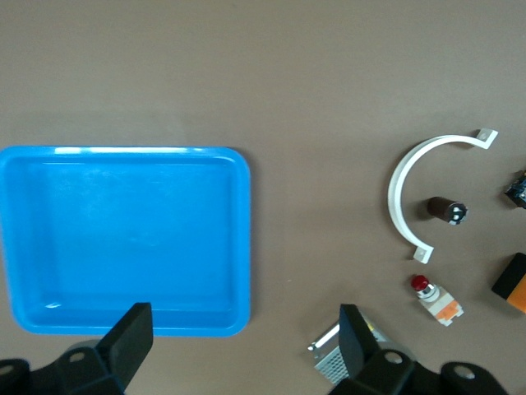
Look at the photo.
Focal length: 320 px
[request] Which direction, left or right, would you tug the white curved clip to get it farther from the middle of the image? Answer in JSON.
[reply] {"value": "right"}
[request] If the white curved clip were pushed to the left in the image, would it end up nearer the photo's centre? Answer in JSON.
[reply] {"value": "yes"}
